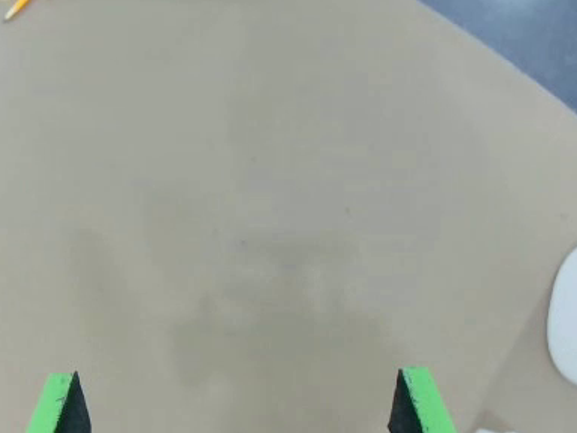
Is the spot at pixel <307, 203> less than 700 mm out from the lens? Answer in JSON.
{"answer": true}

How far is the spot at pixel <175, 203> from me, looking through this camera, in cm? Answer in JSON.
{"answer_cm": 44.9}

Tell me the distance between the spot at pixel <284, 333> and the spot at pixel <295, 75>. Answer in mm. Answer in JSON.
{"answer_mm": 220}

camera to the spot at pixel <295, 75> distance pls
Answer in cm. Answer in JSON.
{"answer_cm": 46.9}

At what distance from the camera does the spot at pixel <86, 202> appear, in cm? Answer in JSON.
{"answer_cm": 44.8}

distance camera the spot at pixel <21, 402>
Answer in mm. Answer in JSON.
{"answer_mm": 420}

